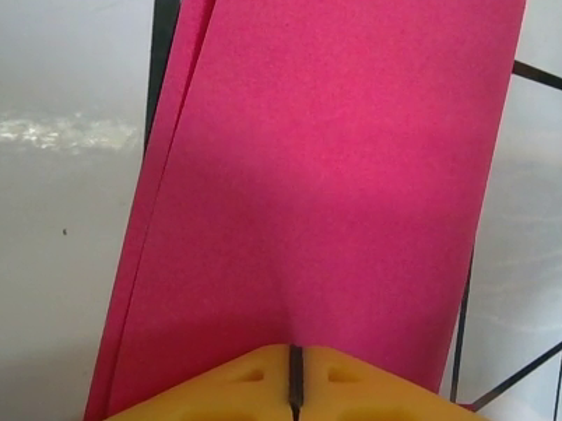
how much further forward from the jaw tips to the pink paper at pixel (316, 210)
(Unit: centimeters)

That'd be 1.6 centimeters.

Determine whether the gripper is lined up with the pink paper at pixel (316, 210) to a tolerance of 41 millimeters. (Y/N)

Y

